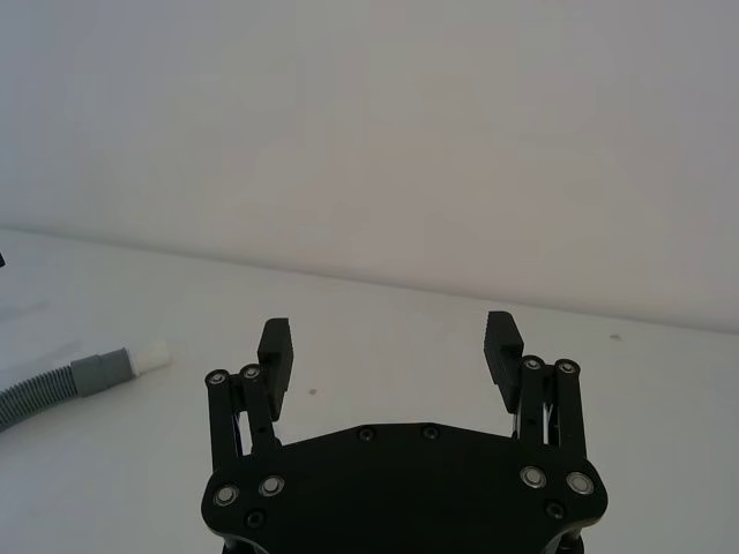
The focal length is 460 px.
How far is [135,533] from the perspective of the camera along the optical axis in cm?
24.3

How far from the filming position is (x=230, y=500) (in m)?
0.101

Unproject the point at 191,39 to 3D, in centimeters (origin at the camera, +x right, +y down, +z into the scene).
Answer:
(-16.2, -21.3, 40.3)

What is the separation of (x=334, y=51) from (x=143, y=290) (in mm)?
284

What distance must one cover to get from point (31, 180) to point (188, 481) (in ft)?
1.469

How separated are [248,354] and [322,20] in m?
0.281

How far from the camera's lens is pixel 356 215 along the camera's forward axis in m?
0.447

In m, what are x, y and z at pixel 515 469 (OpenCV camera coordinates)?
(0.034, 0.045, 0.106)

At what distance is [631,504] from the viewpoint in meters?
0.270

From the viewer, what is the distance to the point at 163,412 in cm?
31.1

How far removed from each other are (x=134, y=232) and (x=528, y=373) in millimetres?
513

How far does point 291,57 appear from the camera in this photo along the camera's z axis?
38.9 centimetres

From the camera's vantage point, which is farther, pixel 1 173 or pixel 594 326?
pixel 1 173

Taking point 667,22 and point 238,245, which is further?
point 238,245

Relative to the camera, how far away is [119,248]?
0.508m

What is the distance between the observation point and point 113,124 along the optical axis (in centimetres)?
46.1

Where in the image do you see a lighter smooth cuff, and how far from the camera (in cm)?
(98,372), 32.1 cm

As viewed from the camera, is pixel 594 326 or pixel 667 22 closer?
pixel 667 22
